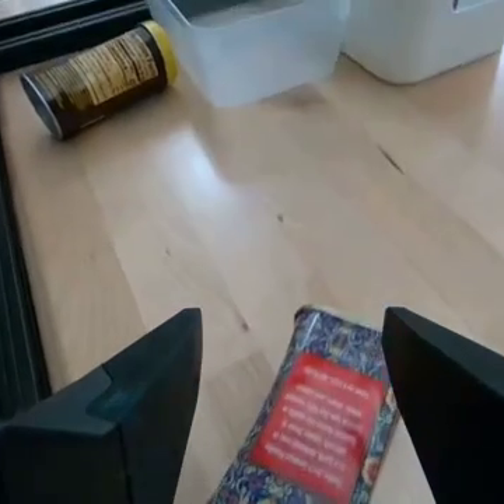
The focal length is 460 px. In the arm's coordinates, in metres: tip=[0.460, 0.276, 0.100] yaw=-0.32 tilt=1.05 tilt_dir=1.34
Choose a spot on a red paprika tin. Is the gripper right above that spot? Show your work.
Red paprika tin: at (310, 419)
Going straight down, the gripper lands at: (307, 389)
Offset right in the image ≈ 0.000 m
Offset up in the image ≈ -0.009 m
Image right, in the arm's axes = (cos(yaw), sin(yaw)) = (cos(-0.32), sin(-0.32)) = (0.949, -0.315)
Image up, in the arm's axes = (-sin(yaw), cos(yaw)) = (0.315, 0.949)
Move = offset right × image right + offset up × image up = 0.000 × (0.949, -0.315) + (-0.009) × (0.315, 0.949) = (-0.003, -0.009) m
New position = tip + move = (0.460, 0.276) + (-0.003, -0.009) = (0.457, 0.267) m
Distance to move = √((-0.003)² + (-0.009)²) = 0.009 m
Lined up (within 0.02 m)? 0.009 < 0.02, so yes
